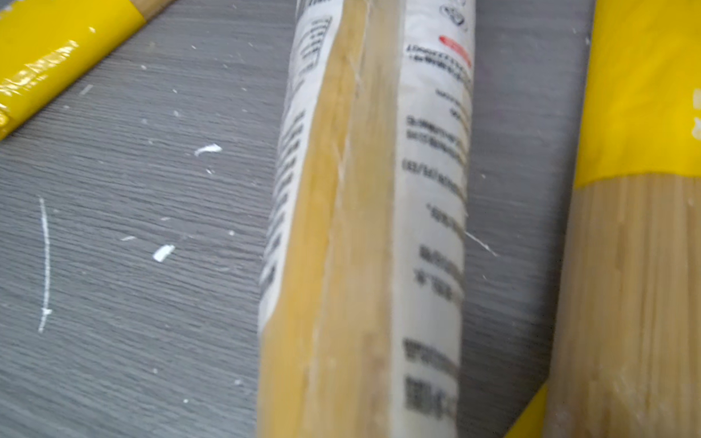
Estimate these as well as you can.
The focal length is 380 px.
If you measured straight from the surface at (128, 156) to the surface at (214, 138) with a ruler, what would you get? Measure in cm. 5.6
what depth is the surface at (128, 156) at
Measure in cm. 23.7
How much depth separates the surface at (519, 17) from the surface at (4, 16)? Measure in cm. 4.1
